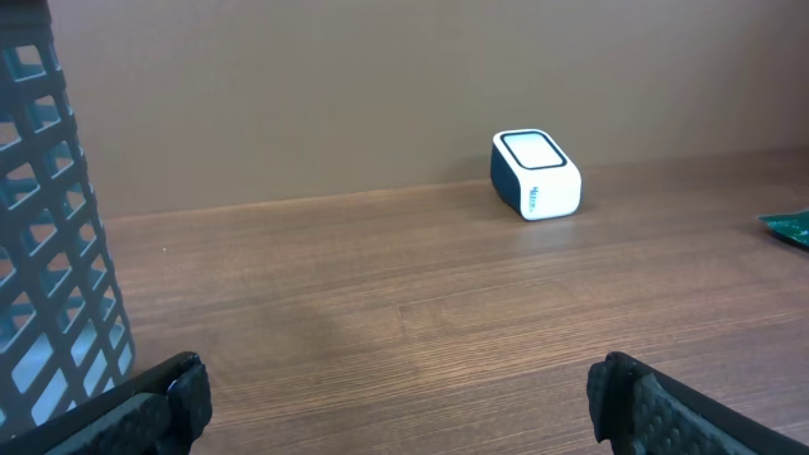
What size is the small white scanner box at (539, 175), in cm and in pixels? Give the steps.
Physical span ≈ 12.2 cm
Endpoints: (491, 175), (579, 175)
Apparent span = 579 − 491 = 88 px
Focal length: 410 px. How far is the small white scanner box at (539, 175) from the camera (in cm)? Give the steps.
Distance = focal length × physical span ÷ apparent span = 410 × 12.2 ÷ 88 = 56.8 cm
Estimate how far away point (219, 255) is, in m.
0.478
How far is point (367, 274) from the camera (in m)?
0.440
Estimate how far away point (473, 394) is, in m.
0.303
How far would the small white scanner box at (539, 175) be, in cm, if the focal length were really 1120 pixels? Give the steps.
Distance = focal length × physical span ÷ apparent span = 1120 × 12.2 ÷ 88 = 155.3 cm
